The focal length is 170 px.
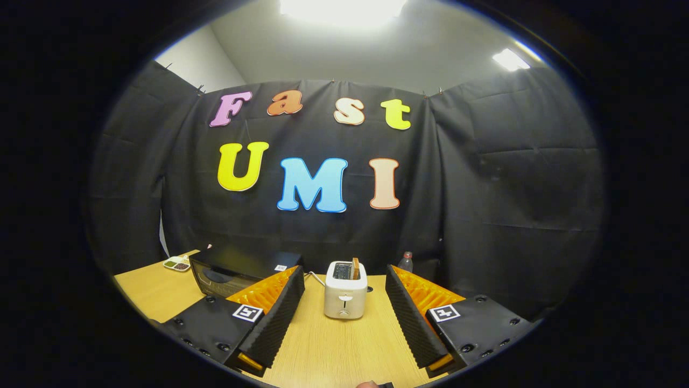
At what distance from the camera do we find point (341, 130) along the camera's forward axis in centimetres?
87.7

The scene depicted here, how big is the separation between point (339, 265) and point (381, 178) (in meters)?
0.539

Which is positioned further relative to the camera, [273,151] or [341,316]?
[273,151]

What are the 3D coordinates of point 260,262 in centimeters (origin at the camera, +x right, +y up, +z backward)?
(-27.1, -22.9, -44.0)

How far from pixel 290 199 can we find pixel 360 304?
0.629 meters

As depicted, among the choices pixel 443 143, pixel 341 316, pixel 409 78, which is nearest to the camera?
pixel 341 316

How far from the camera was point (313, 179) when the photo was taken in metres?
0.840

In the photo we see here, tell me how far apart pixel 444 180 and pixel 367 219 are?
0.460m

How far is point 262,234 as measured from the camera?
79.1cm

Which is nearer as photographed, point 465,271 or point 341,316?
point 341,316

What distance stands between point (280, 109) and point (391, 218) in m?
0.957

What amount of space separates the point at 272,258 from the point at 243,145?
2.377ft

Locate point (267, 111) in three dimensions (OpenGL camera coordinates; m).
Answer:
(-0.484, 0.577, -0.825)

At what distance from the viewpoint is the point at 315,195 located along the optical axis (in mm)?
839

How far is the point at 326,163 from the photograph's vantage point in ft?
2.802

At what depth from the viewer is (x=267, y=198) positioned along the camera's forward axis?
0.805 metres

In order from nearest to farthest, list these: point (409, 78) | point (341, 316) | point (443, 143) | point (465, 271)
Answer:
point (341, 316) → point (465, 271) → point (443, 143) → point (409, 78)

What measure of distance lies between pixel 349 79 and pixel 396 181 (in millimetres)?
901

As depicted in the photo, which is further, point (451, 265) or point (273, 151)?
point (273, 151)

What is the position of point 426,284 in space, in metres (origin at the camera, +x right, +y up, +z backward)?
(0.057, -0.075, -0.103)

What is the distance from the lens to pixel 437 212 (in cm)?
80.6

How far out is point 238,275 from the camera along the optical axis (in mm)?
333

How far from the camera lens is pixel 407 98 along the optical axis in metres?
0.938
